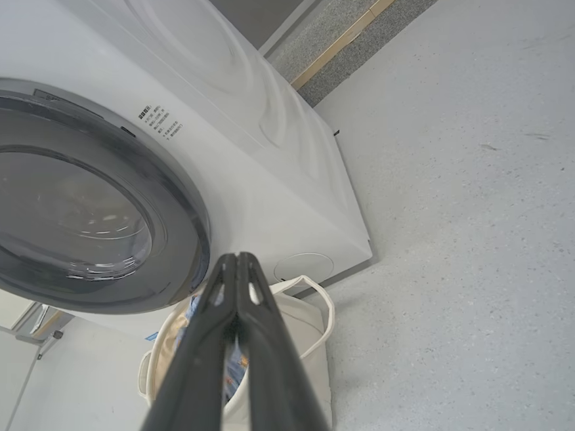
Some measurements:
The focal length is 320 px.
Operator: Estimate, in the real 3D scene, the distance from point (107, 201) to point (428, 27). Measure in cm. Answer in JSON.
Robot: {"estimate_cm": 90.1}
Operator: What distance separates point (343, 314) from the camera, in cm? Answer in JSON.
Robot: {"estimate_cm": 62.0}
Operator: Say the depth of point (488, 314). Measure in cm. Answer in JSON.
Robot: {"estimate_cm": 47.3}
Operator: Length of the straight line joining point (107, 34) and point (343, 314), in cm? Answer in JSON.
Robot: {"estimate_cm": 56.6}
Operator: Could you estimate how far point (107, 34) is from the camera, in cm? Answer in JSON.
Robot: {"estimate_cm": 30.9}
Operator: Point (107, 201) farther than point (170, 197) by, in cm? Answer in JSON.
Robot: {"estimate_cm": 8.4}
Operator: What's the distance to point (8, 92) from the camera position, in cm? Answer in JSON.
Robot: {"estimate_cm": 29.8}
Operator: How far would I have to move to get from point (170, 197) to point (8, 92) in a straight line, in cm? Answer in JSON.
Robot: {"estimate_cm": 21.1}
